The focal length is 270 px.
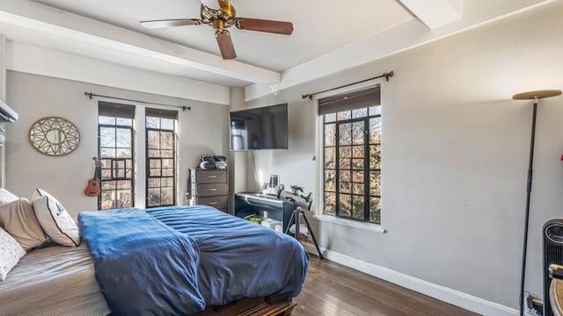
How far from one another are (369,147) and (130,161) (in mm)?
3524

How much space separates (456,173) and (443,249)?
2.38 ft

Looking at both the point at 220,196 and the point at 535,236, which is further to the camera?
the point at 220,196

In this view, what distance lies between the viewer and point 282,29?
2.24 meters

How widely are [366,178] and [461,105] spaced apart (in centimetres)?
128

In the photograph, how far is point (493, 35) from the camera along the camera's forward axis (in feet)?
7.51

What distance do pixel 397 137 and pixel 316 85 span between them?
4.62 feet

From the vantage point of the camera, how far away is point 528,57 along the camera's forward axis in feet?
6.97

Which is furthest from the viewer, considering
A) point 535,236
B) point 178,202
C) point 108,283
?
point 178,202

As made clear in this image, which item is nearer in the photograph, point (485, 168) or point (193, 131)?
point (485, 168)

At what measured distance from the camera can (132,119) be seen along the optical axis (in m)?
4.25

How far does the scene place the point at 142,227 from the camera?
6.75ft

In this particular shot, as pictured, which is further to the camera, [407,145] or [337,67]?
[337,67]

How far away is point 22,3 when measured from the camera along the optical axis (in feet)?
7.79

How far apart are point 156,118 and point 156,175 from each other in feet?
3.12

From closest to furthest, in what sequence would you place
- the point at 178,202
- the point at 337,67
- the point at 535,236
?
the point at 535,236
the point at 337,67
the point at 178,202

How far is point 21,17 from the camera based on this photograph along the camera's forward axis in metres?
2.39

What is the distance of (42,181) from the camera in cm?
351

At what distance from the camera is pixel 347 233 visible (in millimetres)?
3404

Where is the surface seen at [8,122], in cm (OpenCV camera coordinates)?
(-310, -40, 310)

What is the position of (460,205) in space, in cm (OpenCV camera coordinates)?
(161, 43, 246)

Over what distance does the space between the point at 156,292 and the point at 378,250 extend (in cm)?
238

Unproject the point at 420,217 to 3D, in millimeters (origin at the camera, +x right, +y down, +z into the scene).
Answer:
(1386, 594, 2732)
